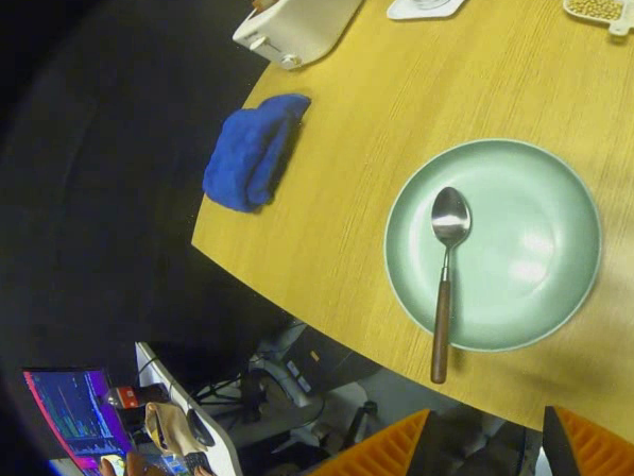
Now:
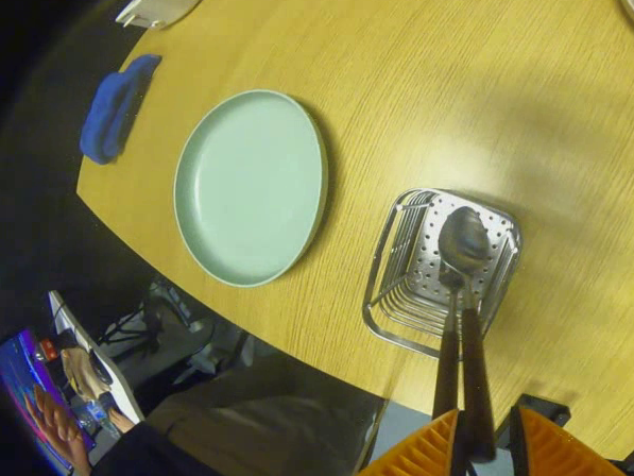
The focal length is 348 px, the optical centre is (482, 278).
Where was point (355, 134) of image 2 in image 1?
[610, 191]
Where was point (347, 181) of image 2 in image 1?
[610, 236]
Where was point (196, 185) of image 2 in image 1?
[413, 240]
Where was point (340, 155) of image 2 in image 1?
[598, 212]
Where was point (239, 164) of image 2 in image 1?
[474, 218]
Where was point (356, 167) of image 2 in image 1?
[618, 223]
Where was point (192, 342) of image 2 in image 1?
[299, 416]
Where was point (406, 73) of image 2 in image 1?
out of view
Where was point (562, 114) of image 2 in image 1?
out of view
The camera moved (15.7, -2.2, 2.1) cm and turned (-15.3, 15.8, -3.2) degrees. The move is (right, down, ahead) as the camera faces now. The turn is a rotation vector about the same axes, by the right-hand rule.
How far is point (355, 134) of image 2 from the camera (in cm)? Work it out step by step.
In image 1: (610, 191)
Lens distortion: too large to triangulate
Estimated depth: about 26.8 cm
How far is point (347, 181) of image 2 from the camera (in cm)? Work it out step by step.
In image 1: (610, 236)
Lens distortion: too large to triangulate
Estimated depth: about 28.1 cm
